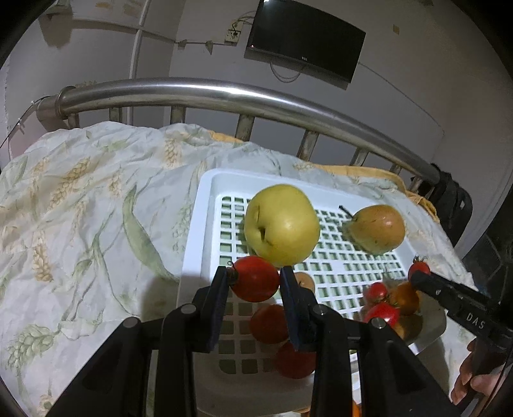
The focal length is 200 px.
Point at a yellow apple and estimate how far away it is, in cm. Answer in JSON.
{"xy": [282, 229], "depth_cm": 14.6}
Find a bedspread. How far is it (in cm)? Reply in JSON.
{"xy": [96, 203], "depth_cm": 17.9}
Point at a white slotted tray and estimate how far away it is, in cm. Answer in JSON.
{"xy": [237, 379], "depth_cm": 10.3}
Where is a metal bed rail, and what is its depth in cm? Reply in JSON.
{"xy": [252, 102], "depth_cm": 31.0}
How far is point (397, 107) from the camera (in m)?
1.14
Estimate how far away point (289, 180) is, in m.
0.27
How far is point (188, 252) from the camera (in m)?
0.14
